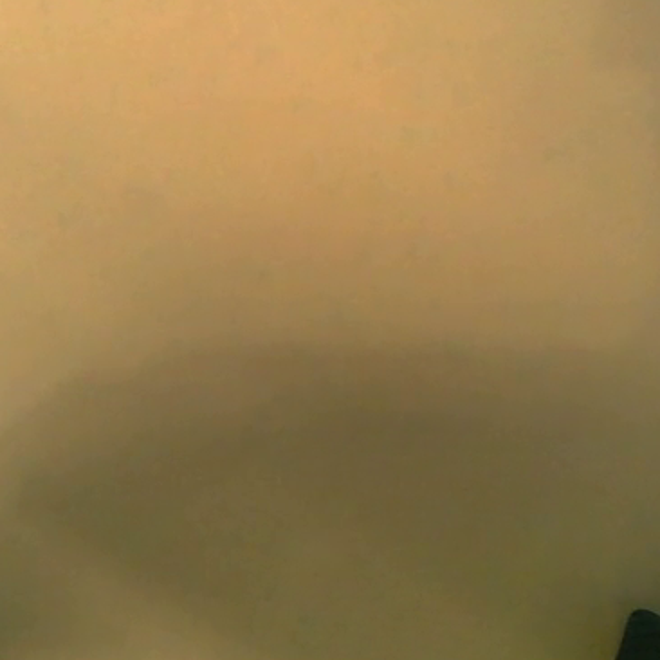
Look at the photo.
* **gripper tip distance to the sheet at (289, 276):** 5.0 cm.
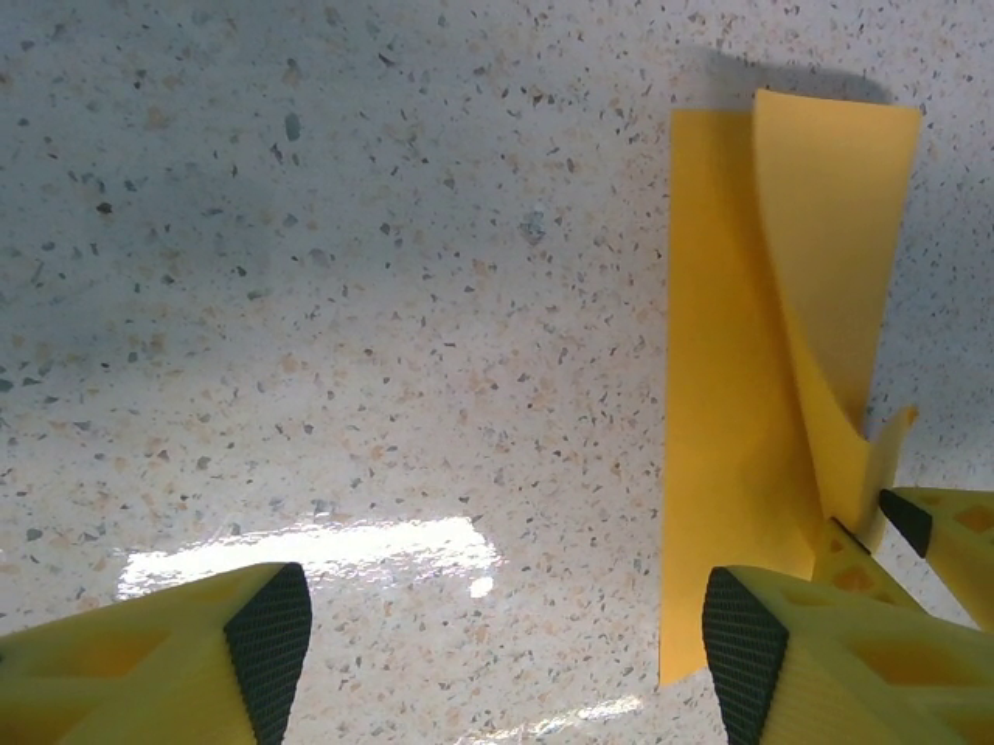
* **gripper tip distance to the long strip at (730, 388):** 13.9 cm.
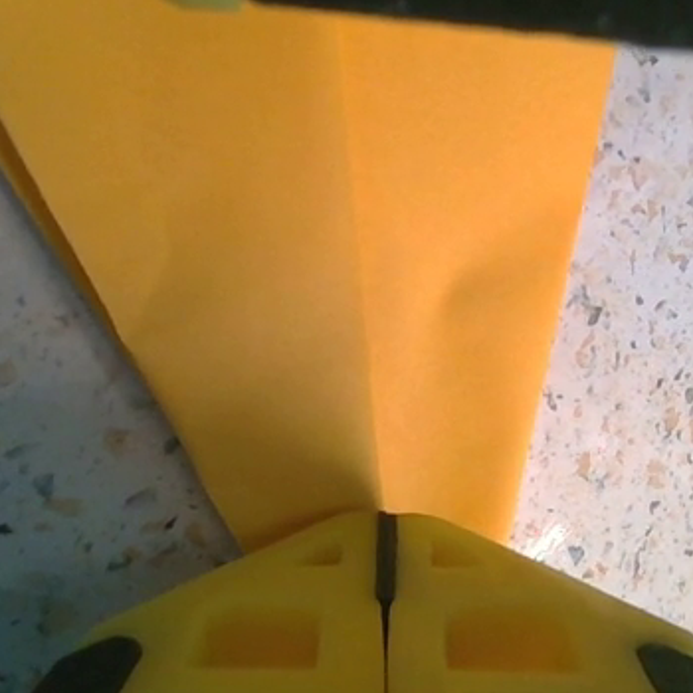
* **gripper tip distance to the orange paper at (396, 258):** 3.6 cm.
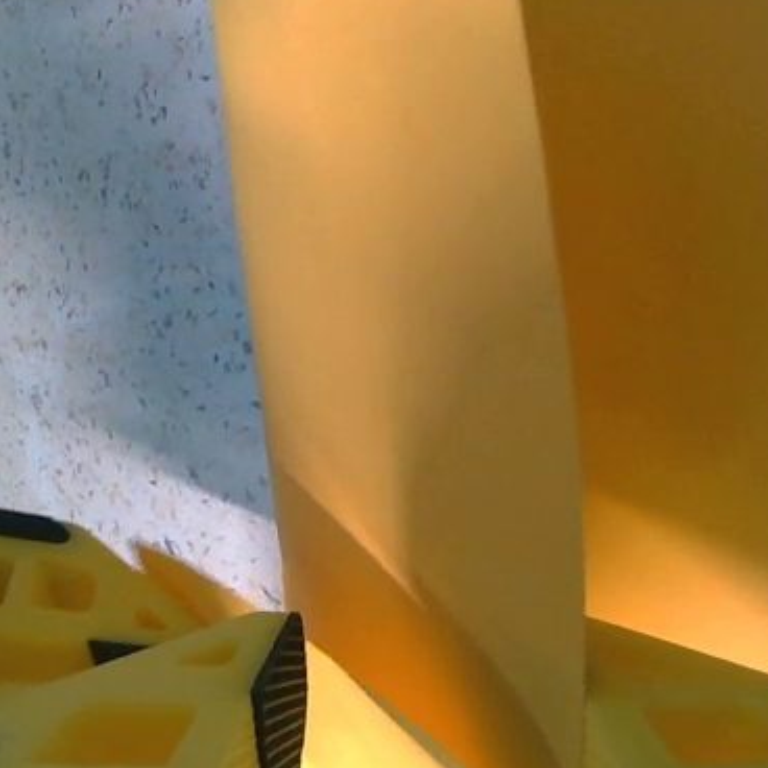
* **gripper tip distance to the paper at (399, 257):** 4.5 cm.
